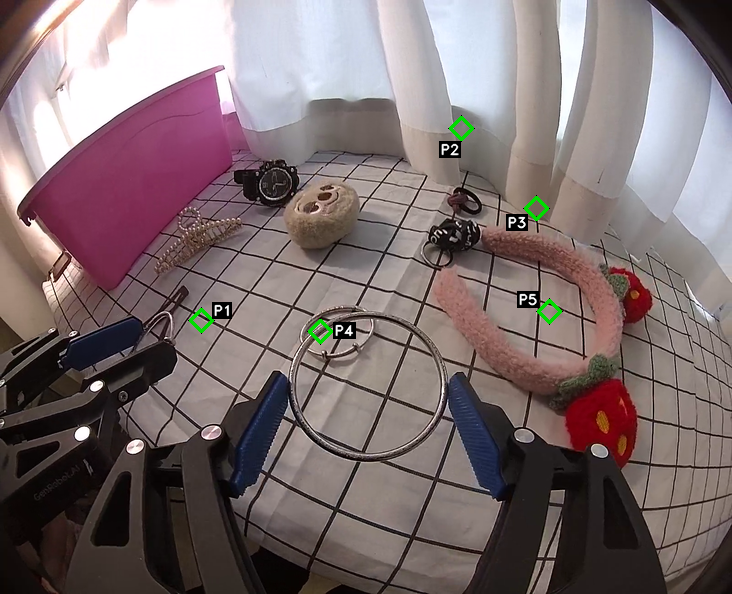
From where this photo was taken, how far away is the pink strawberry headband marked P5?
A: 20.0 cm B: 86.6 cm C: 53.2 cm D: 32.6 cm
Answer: A
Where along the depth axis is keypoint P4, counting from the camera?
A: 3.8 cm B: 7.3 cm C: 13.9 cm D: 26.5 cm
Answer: C
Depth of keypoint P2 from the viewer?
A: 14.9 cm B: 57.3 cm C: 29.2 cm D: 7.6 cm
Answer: C
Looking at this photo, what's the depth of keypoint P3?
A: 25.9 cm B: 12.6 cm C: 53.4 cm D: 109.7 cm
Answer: A
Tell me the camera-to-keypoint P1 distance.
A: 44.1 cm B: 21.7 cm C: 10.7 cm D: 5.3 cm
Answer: B
